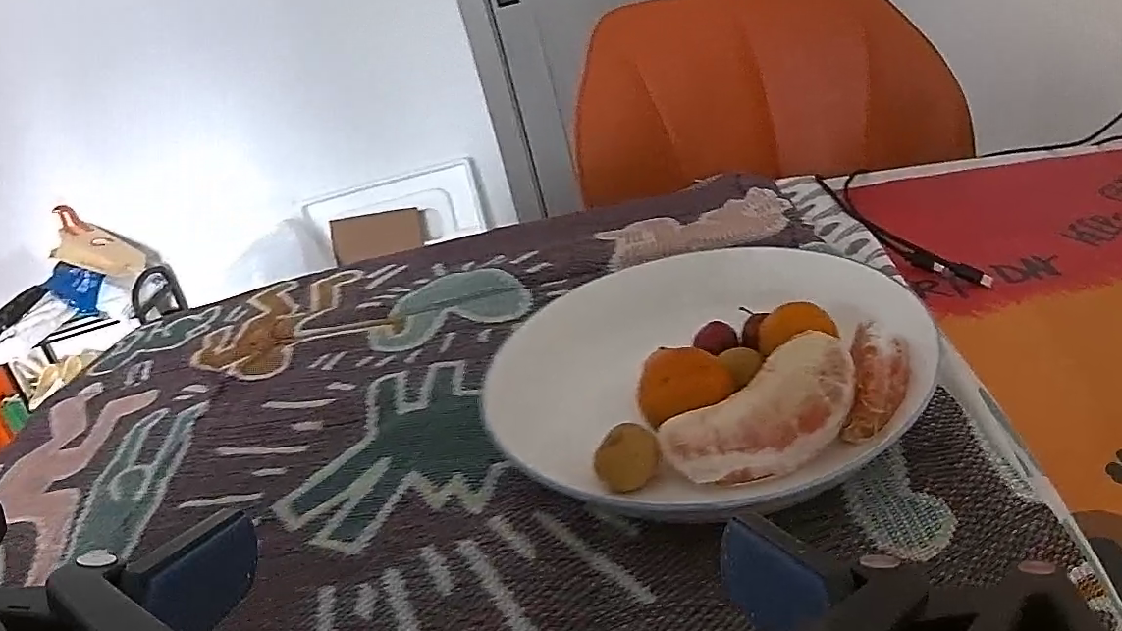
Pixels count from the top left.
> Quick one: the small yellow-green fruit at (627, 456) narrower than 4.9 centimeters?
yes
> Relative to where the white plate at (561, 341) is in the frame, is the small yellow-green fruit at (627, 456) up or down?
down
